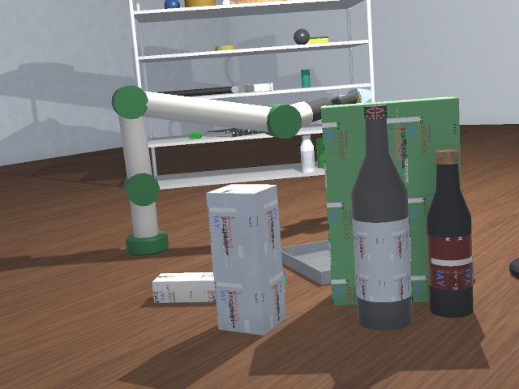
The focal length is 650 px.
**Tell me the distance between the camera and the bottle at (381, 232). (in mm) No need to be exact. Digits only.**
860

**Tell me the distance between the camera and the box at (246, 258). (in mm) No need to be exact. Digits only.**
886

**Tell me the distance between the camera and pixel (319, 170). (in mm) No need to be exact. Digits only.**
2367

**Tell me the distance between the camera and pixel (201, 284). (in mm) No need to be exact. Digits only.**
1050

